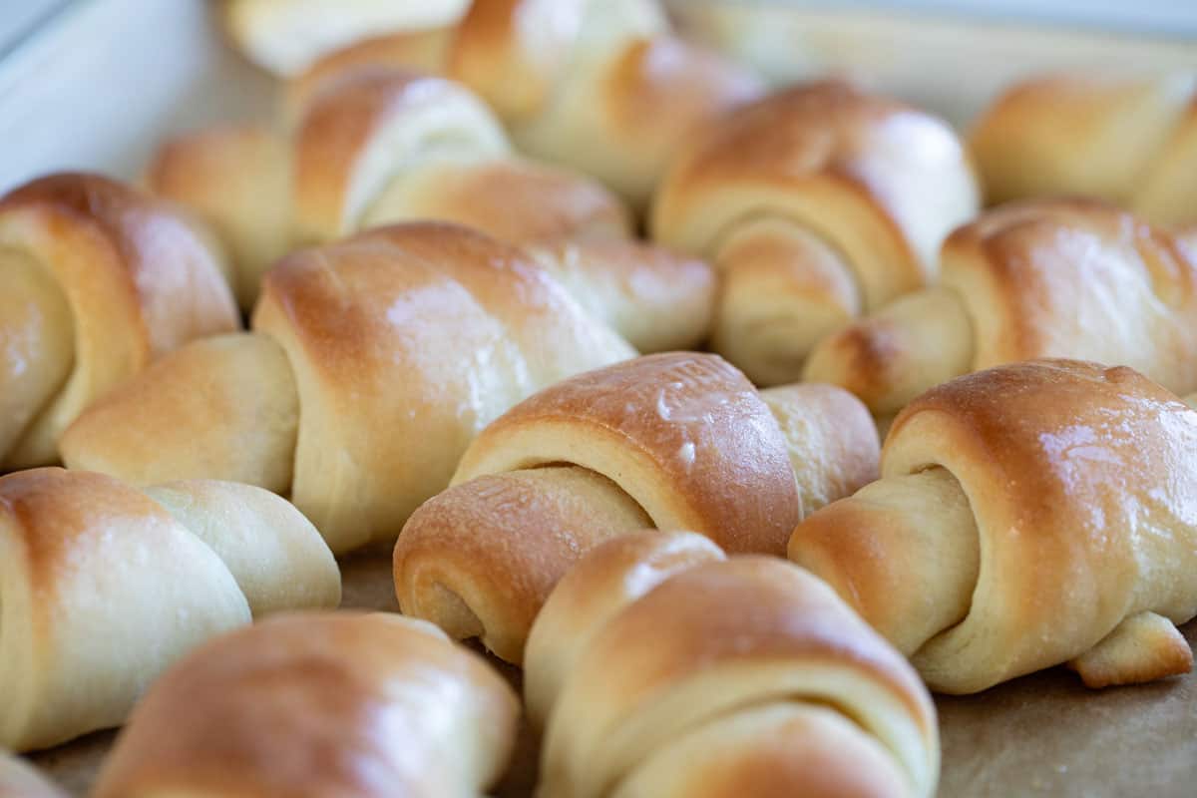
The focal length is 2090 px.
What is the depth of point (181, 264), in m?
0.37
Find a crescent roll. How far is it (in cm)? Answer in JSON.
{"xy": [354, 377], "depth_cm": 32.9}
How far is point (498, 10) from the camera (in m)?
0.44
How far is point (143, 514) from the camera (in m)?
0.29
